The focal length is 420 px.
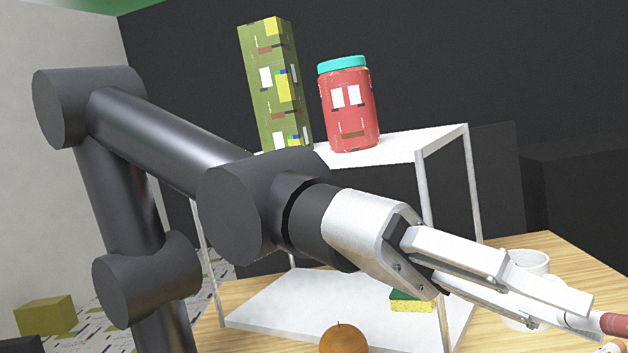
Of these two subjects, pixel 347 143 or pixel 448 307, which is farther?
pixel 448 307

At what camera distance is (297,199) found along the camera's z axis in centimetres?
33.7

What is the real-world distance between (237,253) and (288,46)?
40.6 cm

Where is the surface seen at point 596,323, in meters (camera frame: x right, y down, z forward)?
(0.132, 0.069, 0.198)

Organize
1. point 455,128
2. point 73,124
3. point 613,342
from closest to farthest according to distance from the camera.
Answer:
point 73,124, point 613,342, point 455,128

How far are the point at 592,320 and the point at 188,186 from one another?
0.339 meters

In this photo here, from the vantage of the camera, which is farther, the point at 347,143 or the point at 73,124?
the point at 347,143

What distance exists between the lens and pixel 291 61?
0.678 metres

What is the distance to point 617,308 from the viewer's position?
1.993ft

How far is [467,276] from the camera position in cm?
22.8

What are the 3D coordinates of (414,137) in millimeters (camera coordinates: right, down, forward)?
(149, -58, 627)

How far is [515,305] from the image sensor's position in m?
0.247

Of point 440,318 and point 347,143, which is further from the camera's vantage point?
point 347,143

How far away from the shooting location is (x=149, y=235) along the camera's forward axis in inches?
20.36

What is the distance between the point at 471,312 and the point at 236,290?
503 millimetres

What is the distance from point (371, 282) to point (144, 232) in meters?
0.456

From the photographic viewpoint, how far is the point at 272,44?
2.127 feet

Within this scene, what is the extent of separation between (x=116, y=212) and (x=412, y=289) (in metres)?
0.373

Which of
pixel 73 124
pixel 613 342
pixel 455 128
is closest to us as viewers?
pixel 73 124

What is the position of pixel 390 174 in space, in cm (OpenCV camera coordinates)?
(19.6, -0.4, 107.9)

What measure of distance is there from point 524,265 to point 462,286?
0.438 metres

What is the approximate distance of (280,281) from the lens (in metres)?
0.898

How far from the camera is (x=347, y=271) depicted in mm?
318
